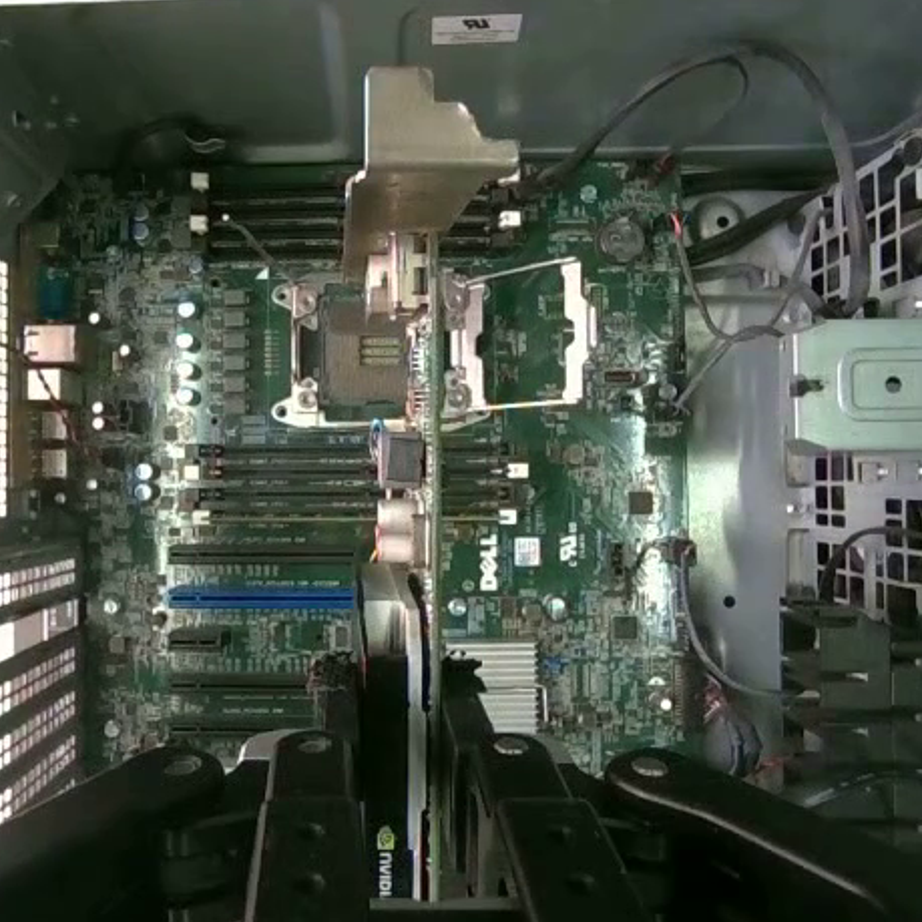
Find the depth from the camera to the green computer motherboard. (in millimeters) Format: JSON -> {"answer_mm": 375}
